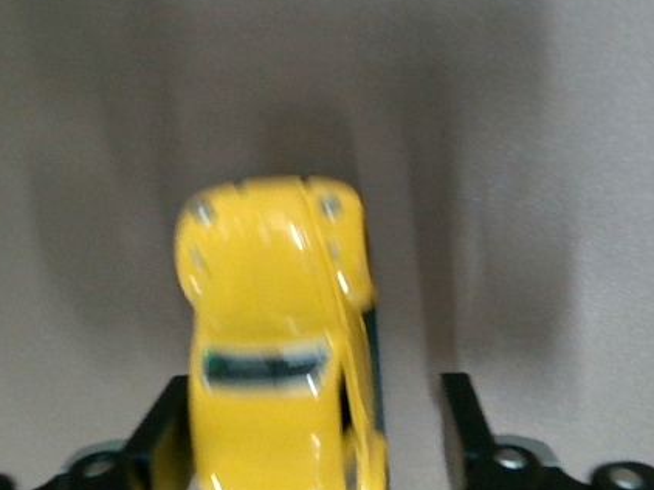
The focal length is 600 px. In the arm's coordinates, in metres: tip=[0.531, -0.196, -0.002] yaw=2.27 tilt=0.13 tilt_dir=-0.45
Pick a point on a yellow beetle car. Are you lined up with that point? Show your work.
Yellow beetle car: at (270, 251)
Where the gripper would land: (322, 396)
Offset right in the picture ≈ -0.006 m
Offset up in the picture ≈ 0.048 m
Picture right, in the arm's axes = (cos(yaw), sin(yaw)) = (cos(2.27), sin(2.27)) = (-0.644, 0.765)
Picture up, in the arm's axes = (-sin(yaw), cos(yaw)) = (-0.765, -0.644)
Move = offset right × picture right + offset up × picture up = -0.006 × (-0.644, 0.765) + 0.048 × (-0.765, -0.644) = (-0.033, -0.036) m
Goal = tip + move = (0.531, -0.196) + (-0.033, -0.036) = (0.498, -0.232) m
Length of the move = √((-0.033)² + (-0.036)²) = 0.049 m
Lined up (within 0.02 m)? 0.049 ≥ 0.02, so no
